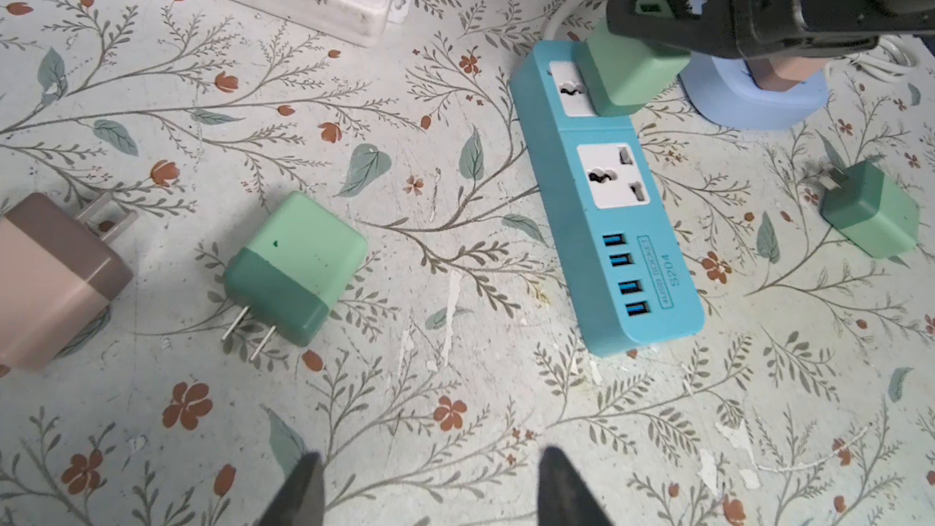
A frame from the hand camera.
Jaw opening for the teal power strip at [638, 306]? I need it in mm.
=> 57 mm
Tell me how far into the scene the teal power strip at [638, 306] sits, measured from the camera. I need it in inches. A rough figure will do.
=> 9 in
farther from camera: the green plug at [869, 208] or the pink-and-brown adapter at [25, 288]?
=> the green plug
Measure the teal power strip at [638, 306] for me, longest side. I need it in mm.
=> 157 mm
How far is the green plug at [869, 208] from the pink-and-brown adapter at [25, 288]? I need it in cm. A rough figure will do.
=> 43 cm
